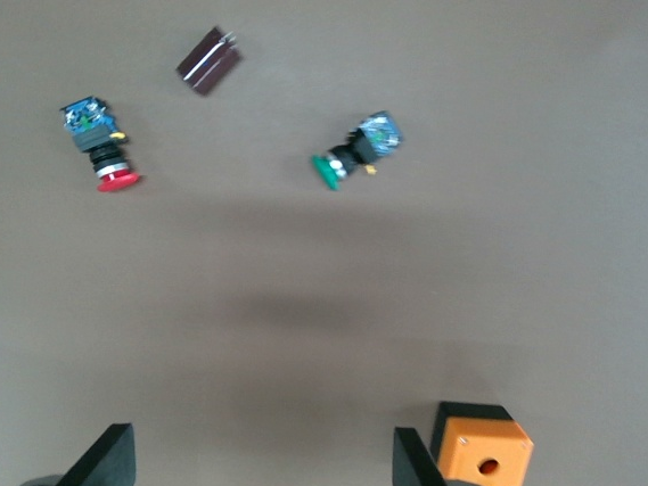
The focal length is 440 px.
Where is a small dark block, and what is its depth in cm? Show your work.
Location: (208, 59)
Edge pixels: (195, 47), (225, 74)
Apparent size = √((225 − 195)² + (74 − 47)²) = 40 px
True size ≈ 3.3 cm
Distance = focal length × true size ÷ apparent size = 440 × 3.3 ÷ 40 = 36.3 cm
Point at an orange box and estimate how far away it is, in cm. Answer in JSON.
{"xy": [482, 451], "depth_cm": 44.7}
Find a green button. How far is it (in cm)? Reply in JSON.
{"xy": [357, 148], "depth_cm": 39.5}
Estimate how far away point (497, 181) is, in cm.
42.5
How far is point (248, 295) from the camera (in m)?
0.46
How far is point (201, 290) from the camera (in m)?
0.46
